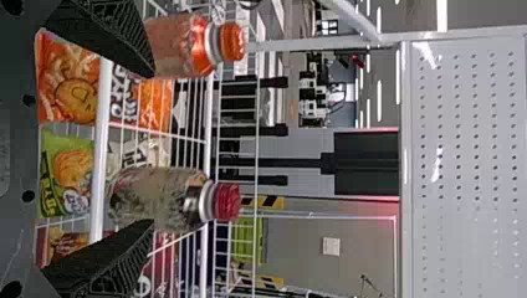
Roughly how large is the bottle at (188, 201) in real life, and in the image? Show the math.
Actual size ≈ 12.8 cm
Opposite edges: (109, 201), (239, 201)
Size in the image = 239 - 109 = 130 px
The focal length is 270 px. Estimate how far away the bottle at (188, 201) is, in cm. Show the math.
Depth = focal length · actual size / size in the image = 270 · 12.8 / 130 = 26.6 cm
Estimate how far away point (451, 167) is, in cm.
41.7
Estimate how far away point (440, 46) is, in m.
0.433
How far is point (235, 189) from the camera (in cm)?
27.2
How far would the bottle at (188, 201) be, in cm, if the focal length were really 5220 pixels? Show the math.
Depth = focal length · actual size / size in the image = 5220 · 12.8 / 130 = 514.0 cm
